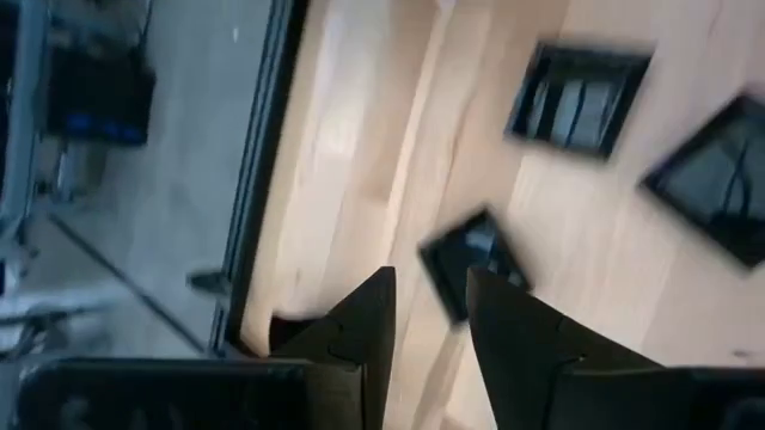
| the small square black dish near <582, 79> side relative to gripper (left/right) | right |
| the black plate near <708, 180> left/right of gripper | right |
| tool tip to the black plate near <708, 180> along axis (mm) | 96 |
| fingers to the small square black dish near <582, 79> forward along the gripper's pointing direction (mm) | 149 |
